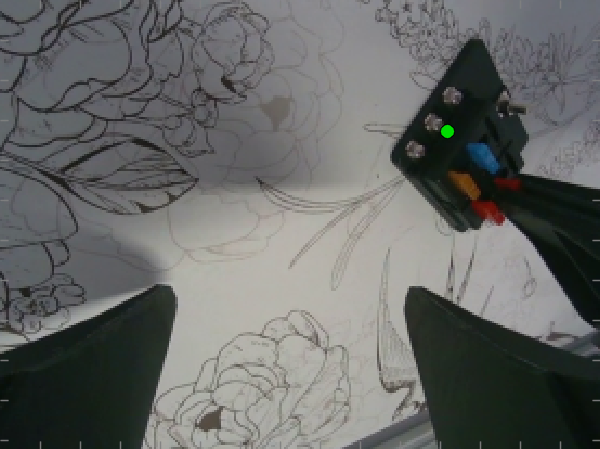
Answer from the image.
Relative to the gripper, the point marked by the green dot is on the right.
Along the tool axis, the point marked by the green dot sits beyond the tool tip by 83 mm.
